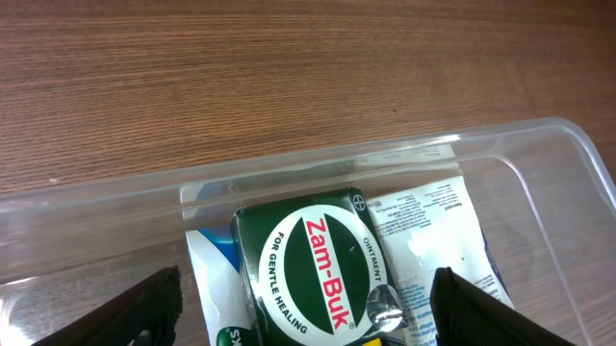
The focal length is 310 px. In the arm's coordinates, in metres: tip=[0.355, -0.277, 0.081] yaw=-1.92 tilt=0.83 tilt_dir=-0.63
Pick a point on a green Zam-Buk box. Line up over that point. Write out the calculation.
Green Zam-Buk box: at (320, 283)
Where the gripper would land: (283, 282)
Gap right in the image ≈ 0.015 m
Gap up in the image ≈ 0.000 m
Image right, in the arm's axes = (cos(yaw), sin(yaw)) = (cos(-1.92), sin(-1.92)) = (-0.342, -0.940)
Image up, in the arm's axes = (-sin(yaw), cos(yaw)) = (0.940, -0.342)
Move = gap right × image right + gap up × image up = 0.015 × (-0.342, -0.940) + 0.000 × (0.940, -0.342) = (-0.005, -0.014) m
Target = tip + move = (0.355, -0.277) + (-0.005, -0.014) = (0.350, -0.291) m
Distance to move = √((-0.005)² + (-0.014)²) = 0.015 m
Already lined up (within 0.02 m)? 0.015 < 0.02, so yes
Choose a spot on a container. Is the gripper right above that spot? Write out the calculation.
Container: at (92, 234)
Where the gripper would land: (283, 282)
Gap right in the image ≈ -0.089 m
Gap up in the image ≈ 0.023 m
Image right, in the arm's axes = (cos(yaw), sin(yaw)) = (cos(-1.92), sin(-1.92)) = (-0.342, -0.940)
Image up, in the arm's axes = (-sin(yaw), cos(yaw)) = (0.940, -0.342)
Move = gap right × image right + gap up × image up = -0.089 × (-0.342, -0.940) + 0.023 × (0.940, -0.342) = (0.052, 0.076) m
Target = tip + move = (0.355, -0.277) + (0.052, 0.076) = (0.407, -0.201) m
Distance to move = √(0.052² + 0.076²) = 0.092 m
Lined up (within 0.02 m)? 0.092 ≥ 0.02, so no
